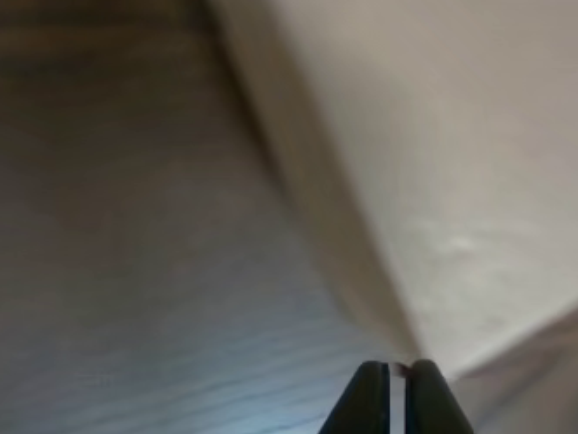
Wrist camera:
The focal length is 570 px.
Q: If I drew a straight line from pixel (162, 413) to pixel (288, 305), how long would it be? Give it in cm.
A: 6.5cm
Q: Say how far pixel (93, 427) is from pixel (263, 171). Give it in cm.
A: 12.0cm
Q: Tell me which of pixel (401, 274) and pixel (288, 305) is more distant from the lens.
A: Pixel (288, 305)
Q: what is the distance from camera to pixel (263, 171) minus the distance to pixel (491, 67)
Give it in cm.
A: 9.7cm
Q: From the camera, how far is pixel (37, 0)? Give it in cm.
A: 24.0cm
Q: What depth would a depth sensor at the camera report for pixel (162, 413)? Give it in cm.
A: 24.3cm
